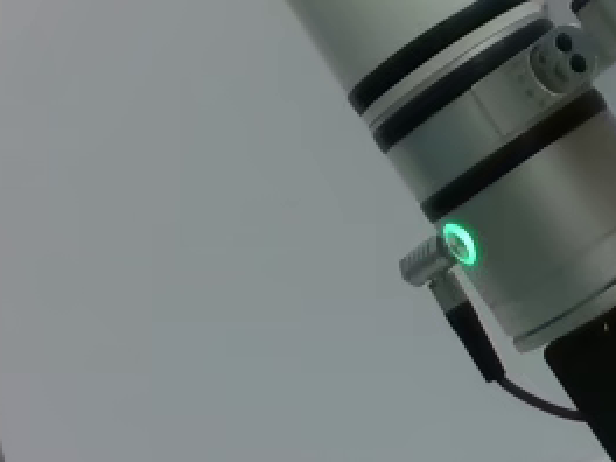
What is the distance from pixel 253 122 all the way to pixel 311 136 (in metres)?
0.038

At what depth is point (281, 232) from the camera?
0.891m

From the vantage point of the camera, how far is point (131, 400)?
0.865 meters

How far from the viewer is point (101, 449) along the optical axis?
33.87 inches

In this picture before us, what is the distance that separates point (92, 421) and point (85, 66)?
21.0 cm

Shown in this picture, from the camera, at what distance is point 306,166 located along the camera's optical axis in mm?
896

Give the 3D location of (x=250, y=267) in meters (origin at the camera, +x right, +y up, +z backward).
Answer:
(-0.035, -0.022, -0.886)

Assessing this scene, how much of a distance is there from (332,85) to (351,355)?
0.567 feet

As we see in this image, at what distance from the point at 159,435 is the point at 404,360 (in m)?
0.160

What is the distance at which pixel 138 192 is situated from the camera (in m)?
0.869

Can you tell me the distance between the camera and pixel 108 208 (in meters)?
0.864

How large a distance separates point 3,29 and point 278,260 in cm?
21.2

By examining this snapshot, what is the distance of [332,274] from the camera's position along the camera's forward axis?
899mm

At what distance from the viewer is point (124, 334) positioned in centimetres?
86.5

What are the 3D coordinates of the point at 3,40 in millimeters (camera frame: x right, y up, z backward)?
(-176, 111, -849)

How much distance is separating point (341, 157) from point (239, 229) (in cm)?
8.1

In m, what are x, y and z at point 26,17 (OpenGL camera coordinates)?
(-0.163, 0.126, -0.853)

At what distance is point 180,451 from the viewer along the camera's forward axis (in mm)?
872
